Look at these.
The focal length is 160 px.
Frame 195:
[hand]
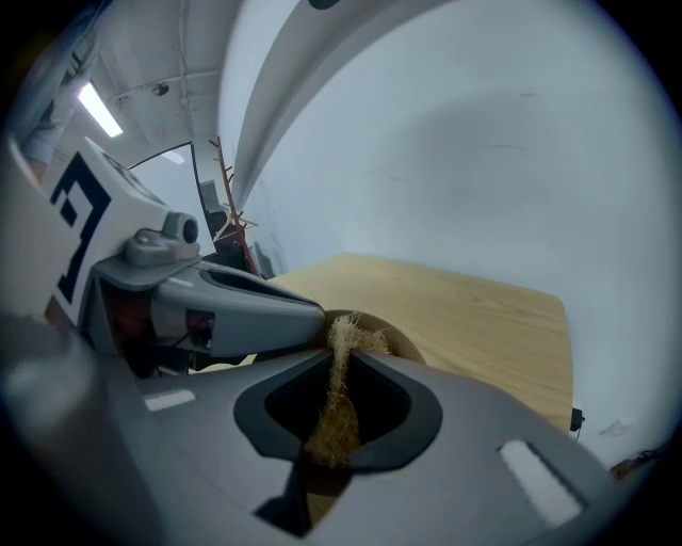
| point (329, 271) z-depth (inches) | 16.8 |
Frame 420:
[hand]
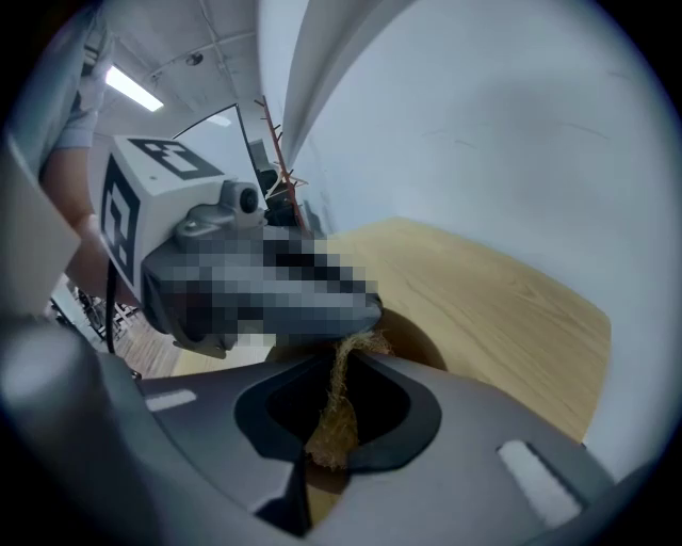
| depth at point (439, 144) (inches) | 10.5 |
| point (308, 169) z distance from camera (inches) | 54.3 |
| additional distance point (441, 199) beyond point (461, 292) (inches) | 5.6 |
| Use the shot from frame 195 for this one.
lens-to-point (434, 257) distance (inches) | 12.9 |
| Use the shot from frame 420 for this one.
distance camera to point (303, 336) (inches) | 3.8 |
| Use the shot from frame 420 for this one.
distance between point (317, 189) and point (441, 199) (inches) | 51.3 |
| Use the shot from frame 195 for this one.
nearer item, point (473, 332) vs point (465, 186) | point (473, 332) |
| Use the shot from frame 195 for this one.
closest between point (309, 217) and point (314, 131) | point (314, 131) |
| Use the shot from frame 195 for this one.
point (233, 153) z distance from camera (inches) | 34.0 |
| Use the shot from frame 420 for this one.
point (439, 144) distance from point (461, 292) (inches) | 12.5 |
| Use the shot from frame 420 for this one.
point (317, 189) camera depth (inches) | 55.2 |
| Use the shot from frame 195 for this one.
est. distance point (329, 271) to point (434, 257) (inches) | 10.2 |
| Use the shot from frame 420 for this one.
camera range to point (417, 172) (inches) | 14.3 |
